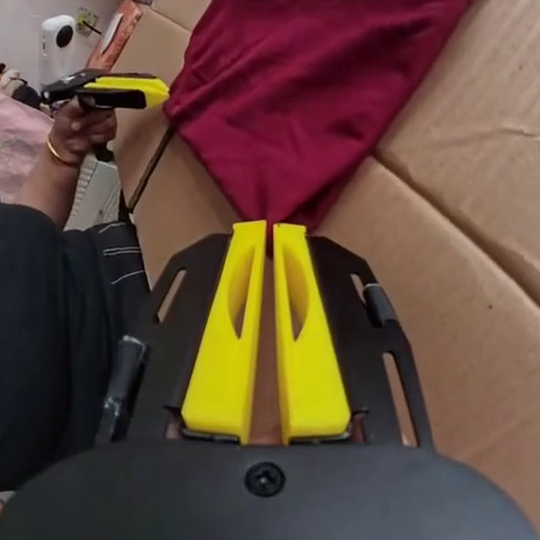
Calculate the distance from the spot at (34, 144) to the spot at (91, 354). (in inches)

About 49.6in apart.

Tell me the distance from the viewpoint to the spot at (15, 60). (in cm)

Looks like 120.5cm.

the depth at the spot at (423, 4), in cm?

Looks like 18.4cm.

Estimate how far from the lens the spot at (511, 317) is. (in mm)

I'd say 169mm.

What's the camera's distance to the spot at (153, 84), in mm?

It's about 432mm away.

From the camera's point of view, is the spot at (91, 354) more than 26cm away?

yes

